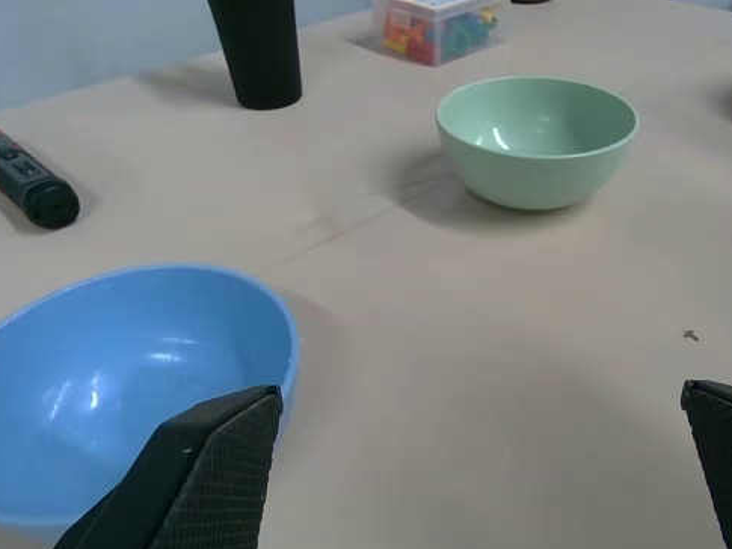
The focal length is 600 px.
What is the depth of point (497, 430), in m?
0.268
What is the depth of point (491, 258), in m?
0.366
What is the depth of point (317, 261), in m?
0.371
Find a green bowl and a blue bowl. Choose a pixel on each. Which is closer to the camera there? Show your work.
Green bowl: at (535, 142), depth: about 44.3 cm
Blue bowl: at (61, 394), depth: about 26.0 cm
Compare the depths: 26.0 < 44.3
Closer: blue bowl
